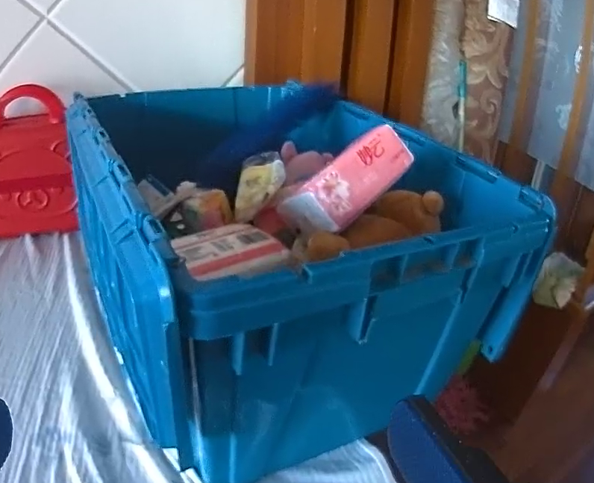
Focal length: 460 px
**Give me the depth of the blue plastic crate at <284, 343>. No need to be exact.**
Around 30 cm.

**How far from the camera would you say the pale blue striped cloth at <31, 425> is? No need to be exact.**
Around 44 cm.

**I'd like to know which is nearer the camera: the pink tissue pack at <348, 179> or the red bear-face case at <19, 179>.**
The pink tissue pack.

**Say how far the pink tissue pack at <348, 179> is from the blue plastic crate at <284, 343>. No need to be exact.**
Around 16 cm.

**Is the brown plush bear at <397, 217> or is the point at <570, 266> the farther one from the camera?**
The point at <570, 266>.

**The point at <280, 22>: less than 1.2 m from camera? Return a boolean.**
True

